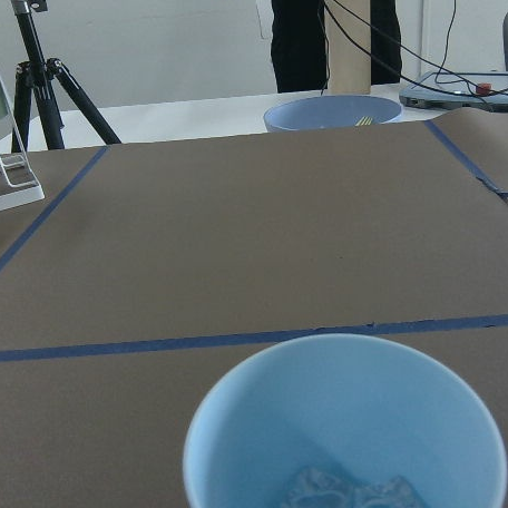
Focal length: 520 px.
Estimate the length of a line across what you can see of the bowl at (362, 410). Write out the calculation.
Physical size: about 9.1 cm
Opposite edges: (192, 421), (494, 421)
Apparent size = 494 - 192 = 302 px
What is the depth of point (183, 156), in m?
0.594
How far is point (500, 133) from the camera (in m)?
0.579
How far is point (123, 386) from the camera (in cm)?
27.3
